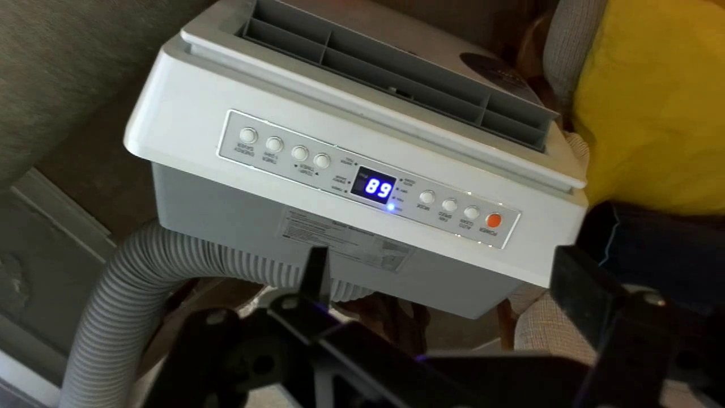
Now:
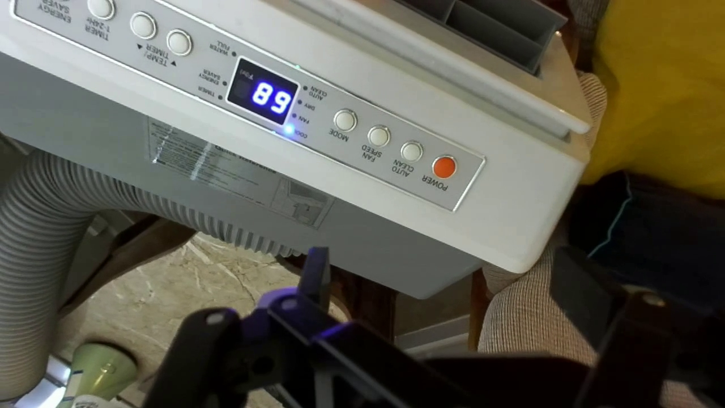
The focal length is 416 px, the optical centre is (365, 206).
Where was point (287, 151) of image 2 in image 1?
[388, 220]
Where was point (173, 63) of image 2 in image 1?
[316, 174]
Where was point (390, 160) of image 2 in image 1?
[457, 219]
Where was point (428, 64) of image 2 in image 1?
[476, 156]
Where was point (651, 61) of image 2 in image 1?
[616, 119]
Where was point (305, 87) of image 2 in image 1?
[400, 179]
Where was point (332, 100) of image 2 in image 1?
[418, 185]
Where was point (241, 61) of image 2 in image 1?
[360, 168]
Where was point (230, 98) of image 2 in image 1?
[352, 191]
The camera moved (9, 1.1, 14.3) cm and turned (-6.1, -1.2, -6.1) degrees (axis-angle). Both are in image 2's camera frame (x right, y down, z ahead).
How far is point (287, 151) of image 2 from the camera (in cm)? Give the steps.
Match in image 1: (388, 220)
Lens distortion: small
Without the rotation = (388, 220) rotated by (6.1, 1.2, 6.1) degrees = (398, 179)
Parallax in x = 398 - 287 = 111 px
Pixels from centre = 398 - 365 = 33 px
Depth = (focal length * move right - pixels from centre * move ahead) / parallax = (416 * 9 - 33 * 14.3) / 111 = (3744 - 471.9) / 111 = 3272.1 / 111 = 29.5 cm
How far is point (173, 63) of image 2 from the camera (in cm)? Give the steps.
Match in image 1: (316, 174)
Lens distortion: small
Without the rotation = (316, 174) rotated by (6.1, 1.2, 6.1) degrees = (330, 124)
Parallax in x = 330 - 173 = 157 px
Pixels from centre = 330 - 365 = -35 px
Depth = (focal length * move right - pixels from centre * move ahead) / parallax = (416 * 9 - (-35) * 14.3) / 157 = (3744 - (-500.5)) / 157 = 4244.5 / 157 = 27.0 cm
